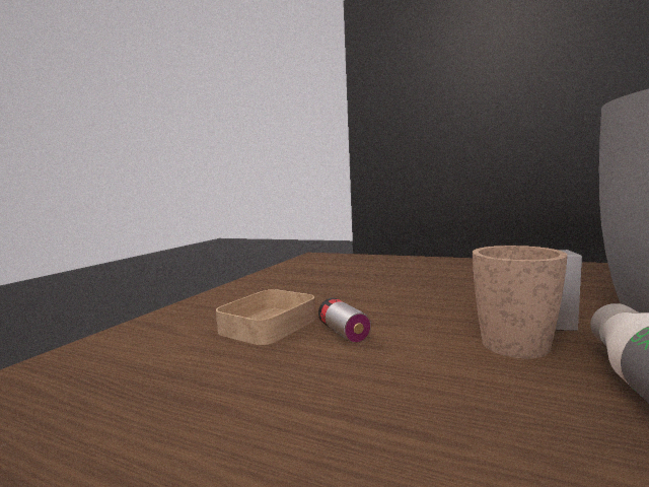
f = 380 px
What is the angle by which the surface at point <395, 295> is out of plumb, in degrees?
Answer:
90
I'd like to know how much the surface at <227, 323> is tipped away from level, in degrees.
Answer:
90
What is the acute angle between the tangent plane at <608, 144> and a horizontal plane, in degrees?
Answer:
89
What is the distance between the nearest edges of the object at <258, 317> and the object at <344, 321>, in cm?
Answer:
1.4
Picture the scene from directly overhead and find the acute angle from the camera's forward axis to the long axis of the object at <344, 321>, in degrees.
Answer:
25
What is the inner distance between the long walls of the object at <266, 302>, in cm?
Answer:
6.4
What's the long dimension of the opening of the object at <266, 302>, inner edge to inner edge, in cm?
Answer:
7.7
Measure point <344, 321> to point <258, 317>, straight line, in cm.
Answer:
11.3
